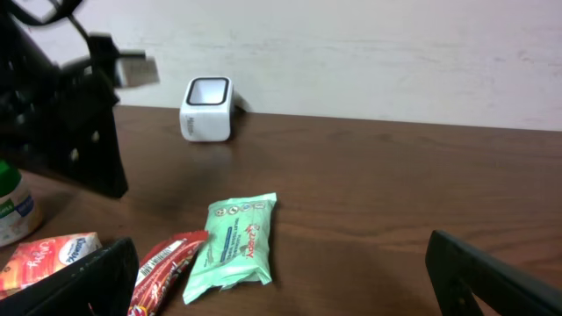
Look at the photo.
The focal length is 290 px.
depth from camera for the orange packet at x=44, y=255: That's 27.0 cm.
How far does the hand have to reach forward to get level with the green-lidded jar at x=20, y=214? Around 18.6 cm forward.
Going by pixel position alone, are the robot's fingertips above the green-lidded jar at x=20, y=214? No.
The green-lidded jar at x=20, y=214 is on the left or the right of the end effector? The answer is left.
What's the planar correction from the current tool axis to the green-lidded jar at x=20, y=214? It's 28.9 cm left and 11.9 cm down.
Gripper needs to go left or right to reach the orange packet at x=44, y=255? Left!
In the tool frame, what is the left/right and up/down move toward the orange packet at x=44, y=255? It's 22.5 cm left and 12.8 cm down in the gripper's frame.
